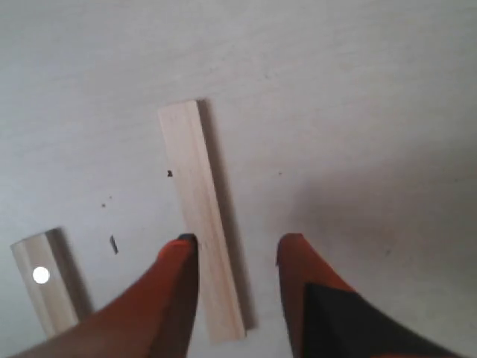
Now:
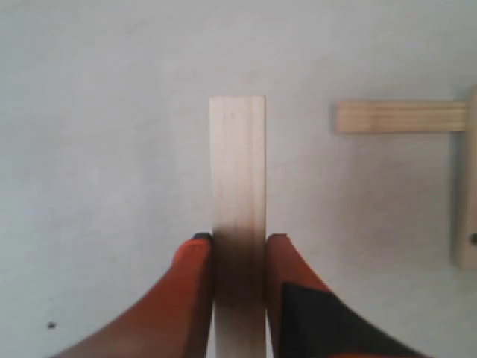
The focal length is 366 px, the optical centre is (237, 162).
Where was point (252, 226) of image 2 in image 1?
moved
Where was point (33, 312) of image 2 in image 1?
[152, 158]
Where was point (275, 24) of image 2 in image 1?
out of view
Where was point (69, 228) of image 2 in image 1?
[189, 63]
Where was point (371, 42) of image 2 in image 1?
out of view
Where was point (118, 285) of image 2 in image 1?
[244, 134]
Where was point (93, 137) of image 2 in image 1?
out of view
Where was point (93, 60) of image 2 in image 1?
out of view
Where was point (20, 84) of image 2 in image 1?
out of view
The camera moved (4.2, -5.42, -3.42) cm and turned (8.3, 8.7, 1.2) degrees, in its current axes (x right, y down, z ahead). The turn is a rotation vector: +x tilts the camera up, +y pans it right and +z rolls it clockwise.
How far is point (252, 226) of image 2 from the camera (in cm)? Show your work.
In image 1: it moved, so can't triangulate
Depth by eye ~ 10.5 cm
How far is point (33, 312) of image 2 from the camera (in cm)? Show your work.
In image 1: (152, 158)
Lens distortion: small
With the camera's turn undone = (152, 158) rotated by (-8.3, -8.7, -1.2) degrees = (90, 215)
Parallax in y = 215 - 312 = -97 px
Pixels from centre = 215 - 162 = 53 px
Depth = (focal length * move down - pixels from centre * move ahead) / parallax = (366 * (-5.42) - 53 * (-3.42)) / (-97) = (-1983.72 - (-181.26)) / (-97) = -1802.46 / (-97) = 18.6 cm
